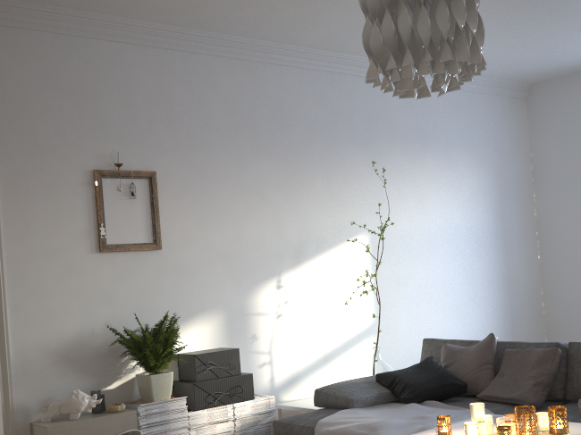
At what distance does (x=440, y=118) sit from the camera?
648cm

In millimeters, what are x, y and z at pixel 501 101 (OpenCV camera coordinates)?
(1849, -1017, 7026)

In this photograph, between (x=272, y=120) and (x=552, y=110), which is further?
(x=552, y=110)

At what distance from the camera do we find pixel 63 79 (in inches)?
176

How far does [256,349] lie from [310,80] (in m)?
1.93

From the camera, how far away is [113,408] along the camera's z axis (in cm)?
415

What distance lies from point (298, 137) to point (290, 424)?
81.6 inches

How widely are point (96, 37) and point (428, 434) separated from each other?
2.89m

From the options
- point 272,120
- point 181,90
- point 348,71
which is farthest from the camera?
point 348,71

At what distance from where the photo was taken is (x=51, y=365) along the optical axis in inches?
167

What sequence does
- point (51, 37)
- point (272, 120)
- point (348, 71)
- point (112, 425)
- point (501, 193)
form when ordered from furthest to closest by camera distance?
point (501, 193), point (348, 71), point (272, 120), point (51, 37), point (112, 425)

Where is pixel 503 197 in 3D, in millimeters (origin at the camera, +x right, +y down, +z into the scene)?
(1857, -169, 6913)

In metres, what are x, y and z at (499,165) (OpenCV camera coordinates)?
(1.82, -0.45, 6.92)

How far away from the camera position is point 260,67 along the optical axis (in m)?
5.37

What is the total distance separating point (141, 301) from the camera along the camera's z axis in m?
4.62

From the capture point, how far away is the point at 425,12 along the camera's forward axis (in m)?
2.18

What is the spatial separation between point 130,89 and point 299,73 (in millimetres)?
1343

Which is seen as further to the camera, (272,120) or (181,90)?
(272,120)

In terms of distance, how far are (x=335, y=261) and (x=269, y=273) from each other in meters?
0.60

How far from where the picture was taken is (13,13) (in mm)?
4295

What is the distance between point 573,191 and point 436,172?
1386 mm

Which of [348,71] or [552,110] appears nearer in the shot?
[348,71]

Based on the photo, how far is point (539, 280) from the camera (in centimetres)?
713
